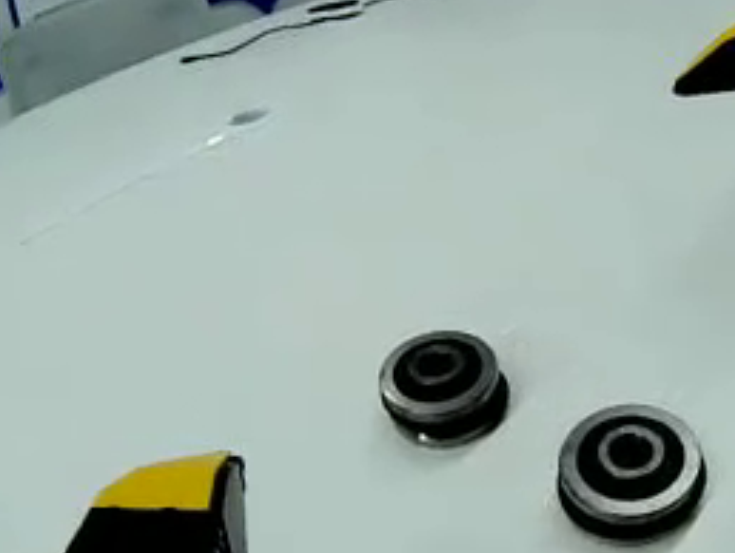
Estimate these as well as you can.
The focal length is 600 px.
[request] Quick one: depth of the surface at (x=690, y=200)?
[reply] 28.1cm
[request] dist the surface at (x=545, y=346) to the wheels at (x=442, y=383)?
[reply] 5.4cm
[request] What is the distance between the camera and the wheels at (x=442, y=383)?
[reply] 20.0cm
